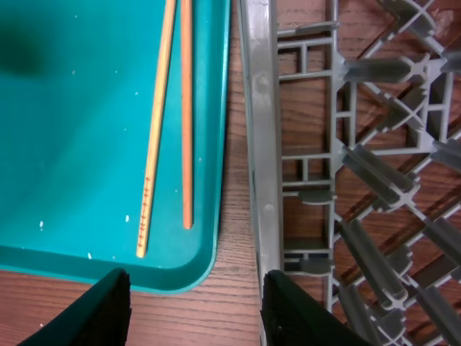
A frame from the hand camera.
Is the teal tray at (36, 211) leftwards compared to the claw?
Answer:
Yes
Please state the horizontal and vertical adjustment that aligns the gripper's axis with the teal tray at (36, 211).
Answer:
Left: 14.3 cm; down: 7.7 cm
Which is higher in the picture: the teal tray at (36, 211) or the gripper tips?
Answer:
The teal tray at (36, 211)
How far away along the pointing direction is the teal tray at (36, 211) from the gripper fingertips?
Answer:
About 16.6 cm
